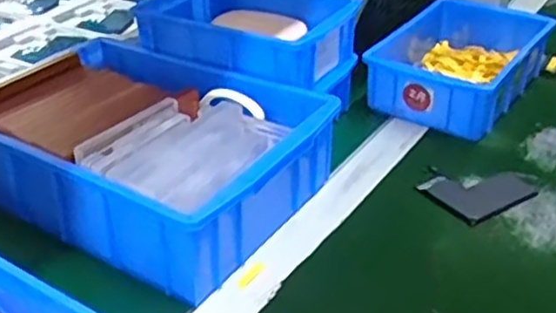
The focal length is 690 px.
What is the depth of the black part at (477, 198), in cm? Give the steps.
Opposite edges: (420, 192), (534, 186)
Real span ≈ 10.4 cm
Span in pixels = √((534 − 420)² + (192 − 186)²) = 114 px
Distance = focal length × real span / span in pixels = 690 × 10.4 / 114 = 62.9 cm
